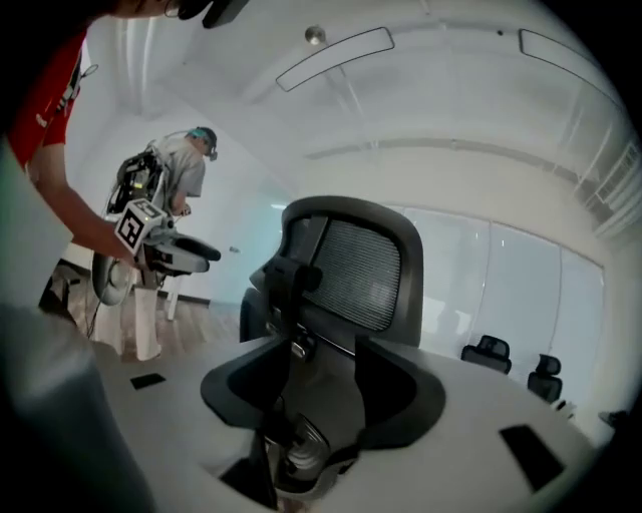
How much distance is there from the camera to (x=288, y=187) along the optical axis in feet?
9.681

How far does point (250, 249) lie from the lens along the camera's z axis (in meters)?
2.511

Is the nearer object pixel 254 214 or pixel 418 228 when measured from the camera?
pixel 418 228

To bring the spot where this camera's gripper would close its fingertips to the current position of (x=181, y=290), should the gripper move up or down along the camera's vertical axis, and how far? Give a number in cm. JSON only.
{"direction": "down", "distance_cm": 41.4}

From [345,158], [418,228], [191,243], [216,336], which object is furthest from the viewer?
[345,158]

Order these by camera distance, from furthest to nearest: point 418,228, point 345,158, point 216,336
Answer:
point 345,158, point 418,228, point 216,336

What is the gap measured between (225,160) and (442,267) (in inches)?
133.98

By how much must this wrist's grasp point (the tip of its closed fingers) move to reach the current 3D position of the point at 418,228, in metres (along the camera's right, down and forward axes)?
(1.265, -0.420, 1.627)

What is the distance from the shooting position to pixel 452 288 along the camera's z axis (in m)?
1.317

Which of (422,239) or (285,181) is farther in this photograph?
(285,181)

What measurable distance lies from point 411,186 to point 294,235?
235.9cm

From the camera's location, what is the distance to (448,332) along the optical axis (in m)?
1.190

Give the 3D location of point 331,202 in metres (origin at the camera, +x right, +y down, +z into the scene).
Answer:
(0.017, -0.088, 0.237)

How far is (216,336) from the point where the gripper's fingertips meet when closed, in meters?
1.981

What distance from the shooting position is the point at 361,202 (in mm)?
215

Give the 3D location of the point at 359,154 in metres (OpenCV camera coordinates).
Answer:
(0.770, -2.039, 2.623)

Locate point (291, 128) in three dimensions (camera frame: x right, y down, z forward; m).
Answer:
(-0.558, -2.456, 2.350)

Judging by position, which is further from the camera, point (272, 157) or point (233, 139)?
point (272, 157)

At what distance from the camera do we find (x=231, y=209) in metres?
2.188

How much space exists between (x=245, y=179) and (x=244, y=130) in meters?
0.947

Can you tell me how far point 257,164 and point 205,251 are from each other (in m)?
2.820

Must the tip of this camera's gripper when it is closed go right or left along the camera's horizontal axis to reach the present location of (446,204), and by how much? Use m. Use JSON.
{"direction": "right", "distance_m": 1.668}

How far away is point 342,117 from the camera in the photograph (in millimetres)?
1904

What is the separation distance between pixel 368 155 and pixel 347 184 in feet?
2.489

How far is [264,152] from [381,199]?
226.3cm

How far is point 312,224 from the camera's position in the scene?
264 millimetres

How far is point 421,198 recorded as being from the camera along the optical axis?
181.0cm
